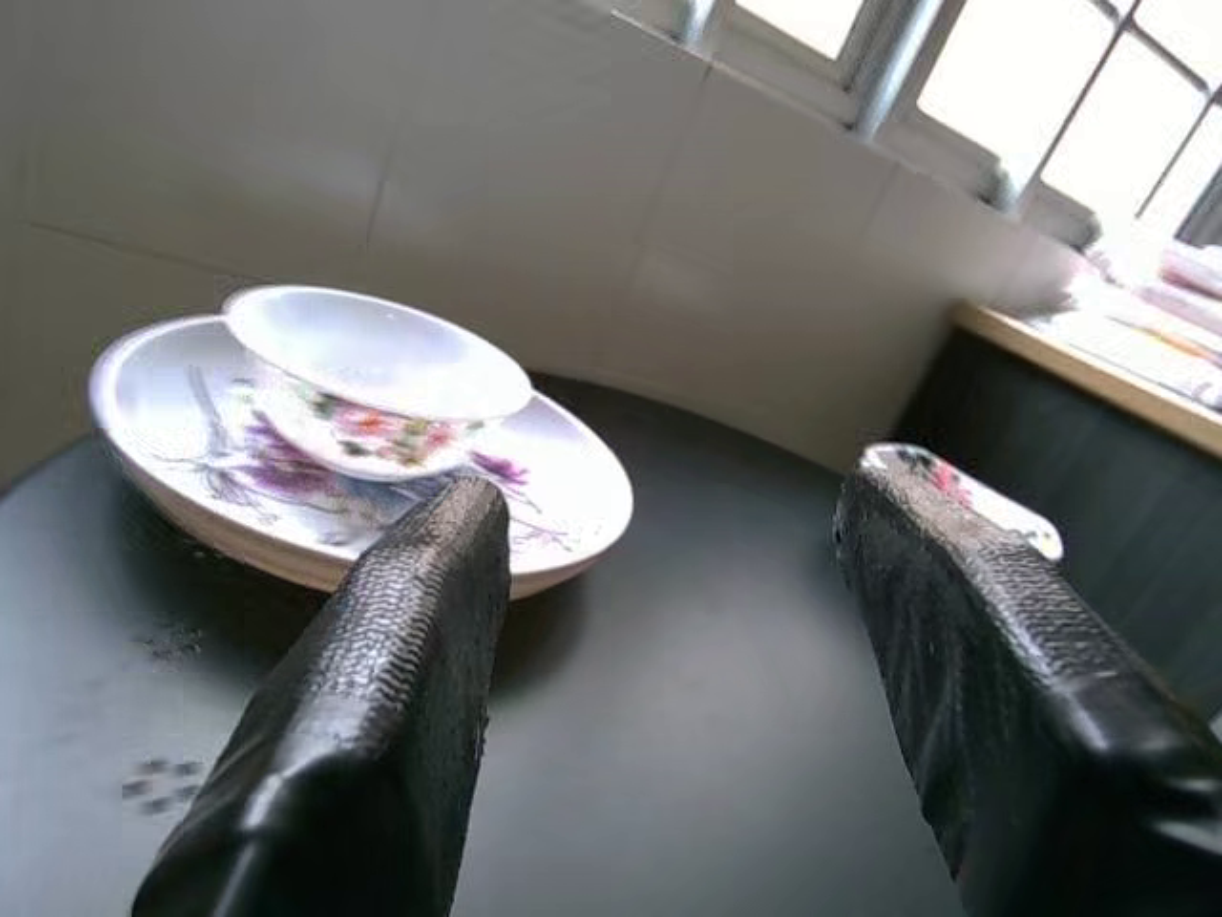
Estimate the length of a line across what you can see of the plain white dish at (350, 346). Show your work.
Physical span: about 13.2 cm
Endpoints: (225, 315), (531, 392)
Apparent span = sqrt((531 - 225)^2 + (392 - 315)^2) = 316 px
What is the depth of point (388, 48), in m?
0.479
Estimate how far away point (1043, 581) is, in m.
0.068
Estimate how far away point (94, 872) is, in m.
0.172
